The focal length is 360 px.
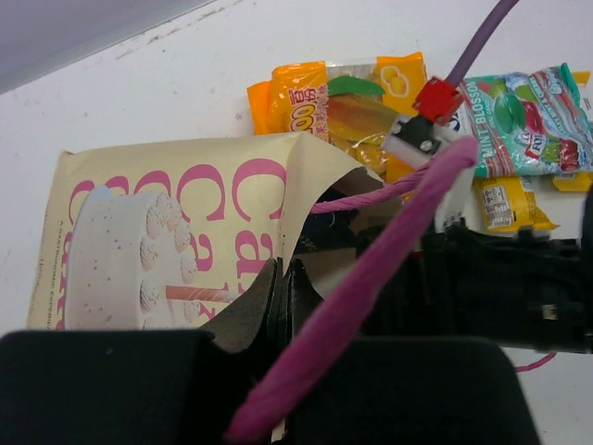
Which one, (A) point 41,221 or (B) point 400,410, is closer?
(B) point 400,410

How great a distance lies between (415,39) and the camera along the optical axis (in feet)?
1.399

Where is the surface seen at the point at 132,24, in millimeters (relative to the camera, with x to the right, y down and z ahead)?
(-215, -253, 450)

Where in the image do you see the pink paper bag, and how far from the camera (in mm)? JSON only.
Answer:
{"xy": [166, 232], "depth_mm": 168}

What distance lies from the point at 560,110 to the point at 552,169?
0.222 ft

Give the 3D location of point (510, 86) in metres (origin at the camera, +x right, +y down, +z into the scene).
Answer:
(0.213, -0.142, 0.367)

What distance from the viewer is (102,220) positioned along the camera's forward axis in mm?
176

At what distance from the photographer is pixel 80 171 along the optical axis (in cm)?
19.0

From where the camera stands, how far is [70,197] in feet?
0.616

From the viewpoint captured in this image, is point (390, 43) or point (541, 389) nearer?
point (541, 389)

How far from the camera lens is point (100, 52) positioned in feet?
1.427

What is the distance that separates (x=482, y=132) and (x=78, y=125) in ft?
1.440

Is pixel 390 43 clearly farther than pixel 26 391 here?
Yes

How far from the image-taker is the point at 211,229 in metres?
0.164

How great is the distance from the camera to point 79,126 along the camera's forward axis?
1.348 ft

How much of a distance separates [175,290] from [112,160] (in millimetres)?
78

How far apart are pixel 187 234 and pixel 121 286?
3.9cm

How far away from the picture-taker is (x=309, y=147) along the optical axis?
0.522 feet
